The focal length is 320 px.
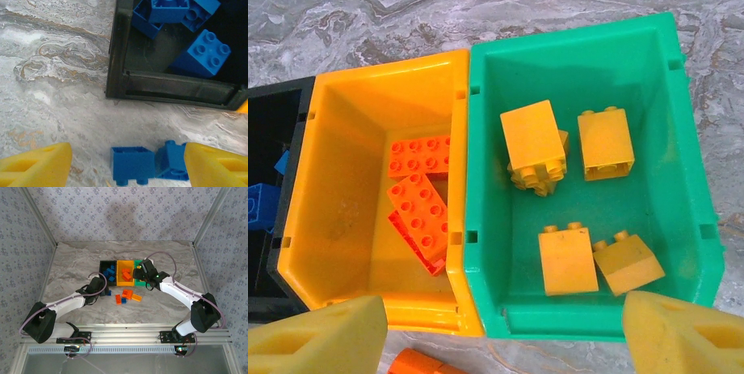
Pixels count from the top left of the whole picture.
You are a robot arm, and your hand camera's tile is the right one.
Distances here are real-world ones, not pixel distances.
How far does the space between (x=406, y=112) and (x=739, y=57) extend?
26.2cm

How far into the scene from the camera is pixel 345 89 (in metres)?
0.234

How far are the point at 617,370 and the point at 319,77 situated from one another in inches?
11.46

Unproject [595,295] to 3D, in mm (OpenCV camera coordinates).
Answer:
(61, 66, 190)

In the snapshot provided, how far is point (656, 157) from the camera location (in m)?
0.192

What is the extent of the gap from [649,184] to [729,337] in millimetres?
152

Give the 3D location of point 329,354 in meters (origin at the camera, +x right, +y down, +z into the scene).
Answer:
(-0.035, 0.035, 0.066)

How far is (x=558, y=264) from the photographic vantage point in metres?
0.194

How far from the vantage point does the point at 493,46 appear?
0.651 feet

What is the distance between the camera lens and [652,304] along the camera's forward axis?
79 millimetres

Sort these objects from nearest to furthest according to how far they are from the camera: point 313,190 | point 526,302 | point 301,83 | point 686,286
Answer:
point 686,286, point 526,302, point 313,190, point 301,83

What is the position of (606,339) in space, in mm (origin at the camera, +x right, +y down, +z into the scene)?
(63, 87, 178)

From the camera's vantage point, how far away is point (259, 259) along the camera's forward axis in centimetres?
29.6

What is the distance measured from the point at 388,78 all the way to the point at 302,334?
188 millimetres

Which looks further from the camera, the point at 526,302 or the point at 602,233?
the point at 602,233

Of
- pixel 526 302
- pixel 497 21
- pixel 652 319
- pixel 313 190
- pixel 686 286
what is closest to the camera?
pixel 652 319

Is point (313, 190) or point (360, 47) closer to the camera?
point (313, 190)

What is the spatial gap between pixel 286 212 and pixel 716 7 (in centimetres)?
35.6

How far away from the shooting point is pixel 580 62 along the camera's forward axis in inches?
7.86

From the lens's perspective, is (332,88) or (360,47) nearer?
(332,88)

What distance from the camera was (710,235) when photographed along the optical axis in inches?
5.48

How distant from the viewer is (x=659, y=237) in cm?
19.4

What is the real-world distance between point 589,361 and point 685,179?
0.444 feet
